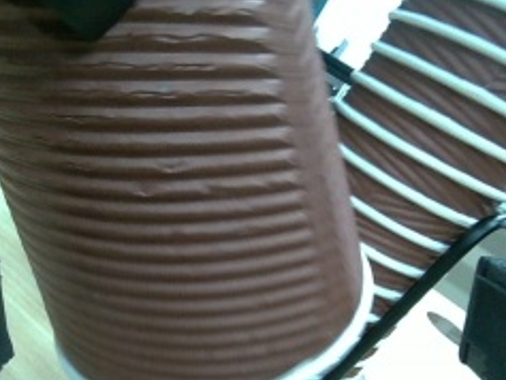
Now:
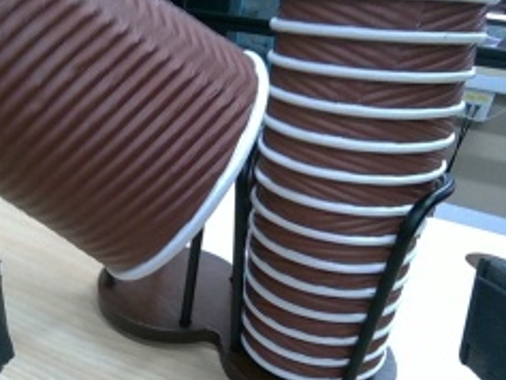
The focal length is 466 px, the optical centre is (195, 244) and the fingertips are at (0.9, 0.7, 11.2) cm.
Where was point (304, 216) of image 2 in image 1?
[366, 189]
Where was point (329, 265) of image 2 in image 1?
[370, 251]
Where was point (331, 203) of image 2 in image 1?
[403, 185]
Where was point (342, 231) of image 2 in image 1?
[399, 219]
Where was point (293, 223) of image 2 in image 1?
[350, 193]
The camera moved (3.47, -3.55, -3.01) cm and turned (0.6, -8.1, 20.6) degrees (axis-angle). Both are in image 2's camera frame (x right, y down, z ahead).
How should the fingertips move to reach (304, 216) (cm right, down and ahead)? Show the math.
In image 1: (366, 189)
Lens distortion: small
With the camera's turn undone = (366, 189) rotated by (-0.6, 8.1, -20.6) degrees = (411, 119)
Shift in x = 411 - 304 = 107 px
Pixels from centre = 411 - 195 = 216 px
Depth = (focal length × move right - pixels from centre × move ahead) / shift = (466 × 3.47 - 216 × (-3.01)) / 107 = (1617.02 - (-650.16)) / 107 = 2267.18 / 107 = 21.2 cm
Right of the camera = (x - centre x) × depth / focal length = (304 - 195) × 21.2 / 466 = 5.0 cm
Down from the camera = (y - centre y) × depth / focal length = (216 - 244) × 21.2 / 466 = -1.3 cm
From the fingertips = (right, down, depth) - fingertips = (5.0, -1.3, 21.2) - (0.9, 0.7, 11.2) = (4.1, -2.0, 10.0) cm
If I closed now, would that point be between the fingertips? no
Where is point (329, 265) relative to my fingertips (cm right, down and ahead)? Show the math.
In image 1: (370, 251)
Lens distortion: small
With the camera's turn undone = (370, 251) rotated by (-0.6, 8.1, -20.6) degrees = (440, 178)
Shift in x = 440 - 329 = 111 px
Pixels from centre = 440 - 195 = 245 px
Depth = (focal length × move right - pixels from centre × move ahead) / shift = (466 × 3.47 - 245 × (-3.01)) / 111 = (1617.02 - (-737.45)) / 111 = 2354.47 / 111 = 21.2 cm
Right of the camera = (x - centre x) × depth / focal length = (329 - 195) × 21.2 / 466 = 6.1 cm
Down from the camera = (y - centre y) × depth / focal length = (265 - 244) × 21.2 / 466 = 1.0 cm
From the fingertips = (right, down, depth) - fingertips = (6.1, 1.0, 21.2) - (0.9, 0.7, 11.2) = (5.2, 0.3, 10.0) cm
If I closed now, would that point be between the fingertips? no
